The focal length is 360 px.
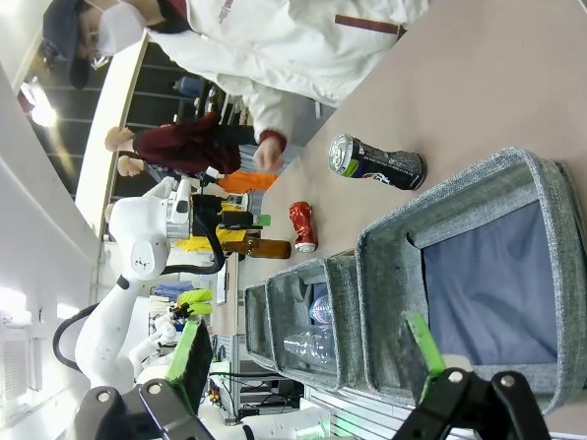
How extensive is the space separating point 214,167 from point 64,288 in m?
2.799

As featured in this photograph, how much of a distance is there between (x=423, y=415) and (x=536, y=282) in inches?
11.51

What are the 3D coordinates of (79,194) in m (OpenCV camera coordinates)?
(-3.289, -0.418, 4.844)

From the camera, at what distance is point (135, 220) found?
0.682 meters

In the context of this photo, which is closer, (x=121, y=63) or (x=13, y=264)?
(x=13, y=264)

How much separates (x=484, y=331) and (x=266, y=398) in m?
2.434

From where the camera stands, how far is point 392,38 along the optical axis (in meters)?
0.695

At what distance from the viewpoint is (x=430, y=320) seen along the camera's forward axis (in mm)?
438

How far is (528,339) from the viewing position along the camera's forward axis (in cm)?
28.9

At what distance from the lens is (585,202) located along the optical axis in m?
0.251

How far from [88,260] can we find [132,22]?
4.909 metres

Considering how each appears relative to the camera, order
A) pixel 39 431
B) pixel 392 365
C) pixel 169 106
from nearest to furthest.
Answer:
pixel 392 365 → pixel 39 431 → pixel 169 106

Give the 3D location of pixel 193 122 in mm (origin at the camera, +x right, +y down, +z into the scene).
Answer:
(-607, -595, 2078)

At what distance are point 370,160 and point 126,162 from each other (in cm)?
244.5

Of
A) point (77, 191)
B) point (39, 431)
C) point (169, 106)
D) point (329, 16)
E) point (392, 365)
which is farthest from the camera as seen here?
point (169, 106)

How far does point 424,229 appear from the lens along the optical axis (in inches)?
17.77

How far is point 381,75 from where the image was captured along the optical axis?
2.004 ft

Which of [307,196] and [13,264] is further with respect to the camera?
[13,264]

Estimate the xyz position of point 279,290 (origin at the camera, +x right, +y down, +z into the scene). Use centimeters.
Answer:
(-3.2, 16.0, 80.2)

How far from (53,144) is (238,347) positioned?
418.4 centimetres

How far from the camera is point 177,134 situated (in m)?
1.994

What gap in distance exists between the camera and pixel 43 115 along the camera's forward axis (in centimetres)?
399.2

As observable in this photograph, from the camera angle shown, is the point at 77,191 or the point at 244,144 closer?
the point at 244,144
